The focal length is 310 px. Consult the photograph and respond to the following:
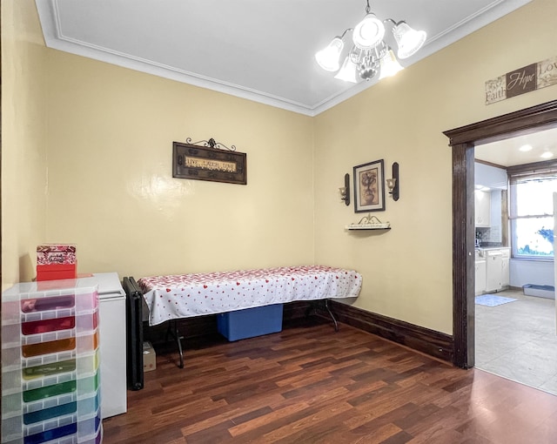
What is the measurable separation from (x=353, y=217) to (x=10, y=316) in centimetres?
327

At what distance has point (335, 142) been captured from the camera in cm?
407

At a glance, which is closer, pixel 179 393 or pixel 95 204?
pixel 179 393

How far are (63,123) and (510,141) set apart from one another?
19.2 ft

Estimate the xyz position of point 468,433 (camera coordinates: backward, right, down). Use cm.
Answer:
(-180, 111, 123)

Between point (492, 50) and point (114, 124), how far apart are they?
3449mm

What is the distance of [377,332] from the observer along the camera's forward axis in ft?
11.2

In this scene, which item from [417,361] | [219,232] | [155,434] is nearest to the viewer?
[155,434]

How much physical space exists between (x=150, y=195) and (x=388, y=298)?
278 cm

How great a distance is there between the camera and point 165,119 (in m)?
3.35

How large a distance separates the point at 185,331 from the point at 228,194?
5.32ft

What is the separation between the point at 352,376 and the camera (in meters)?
2.47

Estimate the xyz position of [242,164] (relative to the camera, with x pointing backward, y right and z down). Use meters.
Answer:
(-3.81, -0.45, -0.72)

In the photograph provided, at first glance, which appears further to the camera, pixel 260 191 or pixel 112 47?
pixel 260 191

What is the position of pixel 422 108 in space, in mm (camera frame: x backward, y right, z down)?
(-3000, 1408, -1110)

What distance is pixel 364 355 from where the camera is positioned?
9.43ft

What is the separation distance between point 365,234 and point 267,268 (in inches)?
50.9

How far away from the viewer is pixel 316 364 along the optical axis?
270 centimetres

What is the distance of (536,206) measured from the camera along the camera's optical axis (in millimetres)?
6191

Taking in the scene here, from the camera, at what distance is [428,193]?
2.95 meters

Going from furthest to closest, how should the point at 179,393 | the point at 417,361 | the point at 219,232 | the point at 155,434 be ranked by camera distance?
the point at 219,232 > the point at 417,361 > the point at 179,393 > the point at 155,434

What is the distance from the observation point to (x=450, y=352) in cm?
270

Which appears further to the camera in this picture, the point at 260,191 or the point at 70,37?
the point at 260,191
